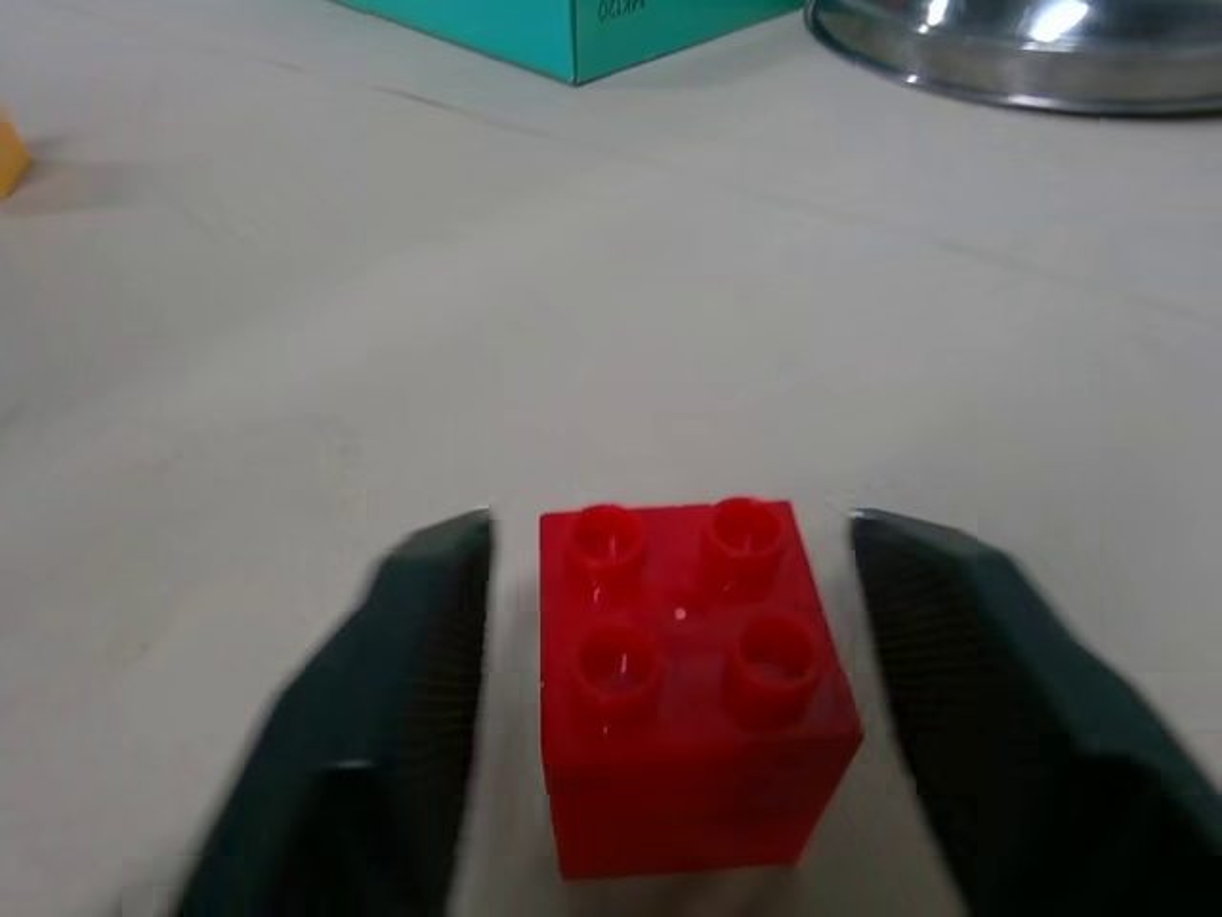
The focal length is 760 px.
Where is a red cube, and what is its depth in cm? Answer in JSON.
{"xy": [688, 669], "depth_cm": 8.2}
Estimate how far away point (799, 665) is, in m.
0.081
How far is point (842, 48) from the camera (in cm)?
30.9
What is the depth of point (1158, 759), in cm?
6.1
